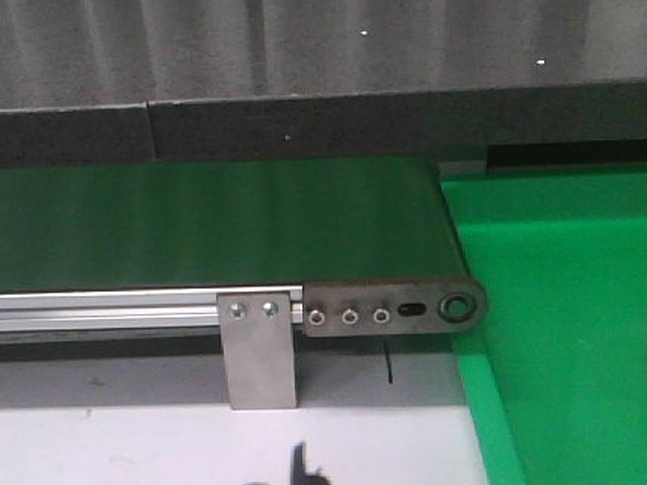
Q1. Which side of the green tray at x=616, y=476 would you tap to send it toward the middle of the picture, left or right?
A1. right

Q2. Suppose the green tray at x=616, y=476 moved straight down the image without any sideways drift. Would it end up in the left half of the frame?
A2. no

